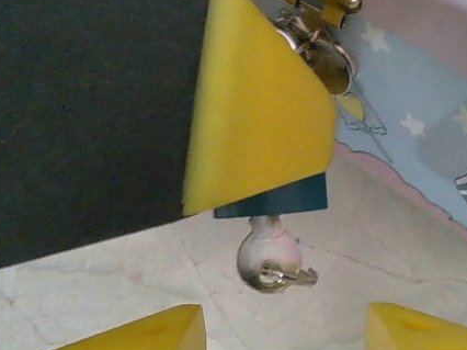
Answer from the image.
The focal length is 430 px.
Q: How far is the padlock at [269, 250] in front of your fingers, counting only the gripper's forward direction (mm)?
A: 6 millimeters
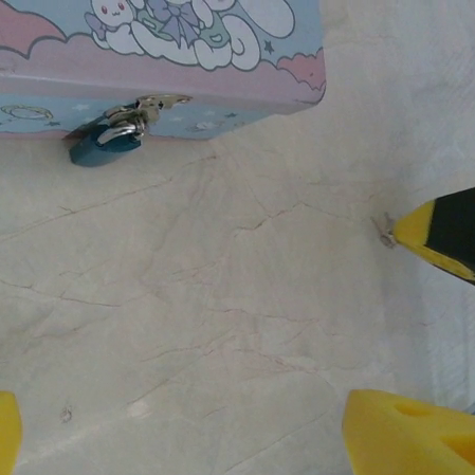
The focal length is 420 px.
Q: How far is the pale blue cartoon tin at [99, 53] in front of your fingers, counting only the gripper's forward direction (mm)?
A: 68 millimeters
